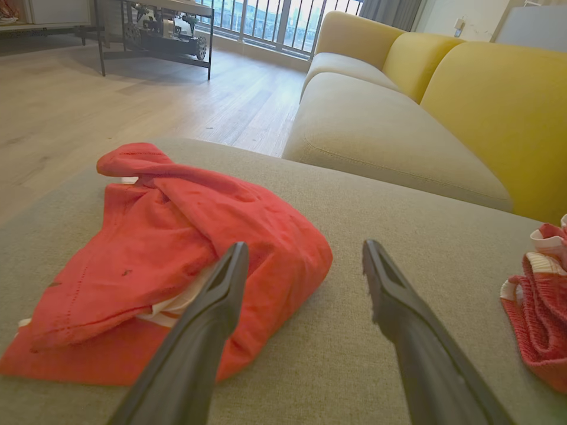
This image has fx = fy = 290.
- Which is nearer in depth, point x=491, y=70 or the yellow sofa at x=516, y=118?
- the yellow sofa at x=516, y=118
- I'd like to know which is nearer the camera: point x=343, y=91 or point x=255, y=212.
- point x=255, y=212
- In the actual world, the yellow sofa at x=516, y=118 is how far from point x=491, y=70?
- approx. 0.317 metres
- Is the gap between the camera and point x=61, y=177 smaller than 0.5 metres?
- nope
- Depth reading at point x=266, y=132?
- approx. 1.605 metres
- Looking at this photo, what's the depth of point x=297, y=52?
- approx. 3.661 metres
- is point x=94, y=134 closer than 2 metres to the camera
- yep
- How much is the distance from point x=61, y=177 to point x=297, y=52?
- approx. 3.439 metres
